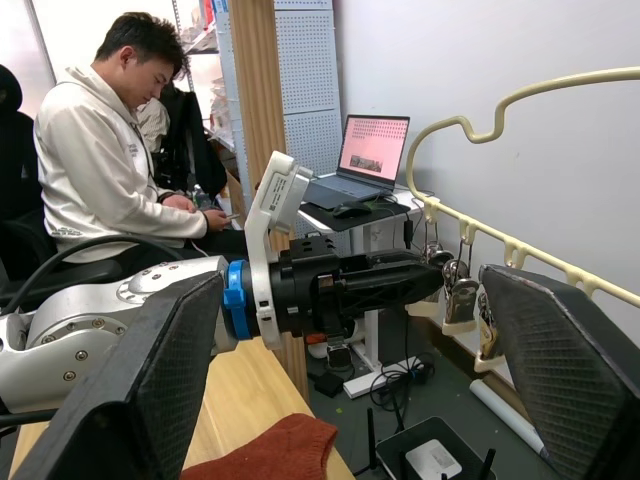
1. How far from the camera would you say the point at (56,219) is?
38 inches
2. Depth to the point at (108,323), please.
8 inches
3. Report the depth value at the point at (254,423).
17 inches
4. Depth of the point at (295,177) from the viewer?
10 inches
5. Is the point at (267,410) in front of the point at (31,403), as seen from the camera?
no
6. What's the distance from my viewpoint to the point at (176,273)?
10 inches
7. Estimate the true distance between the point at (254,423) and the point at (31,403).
10 inches
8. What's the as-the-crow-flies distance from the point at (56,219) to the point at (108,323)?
37 inches
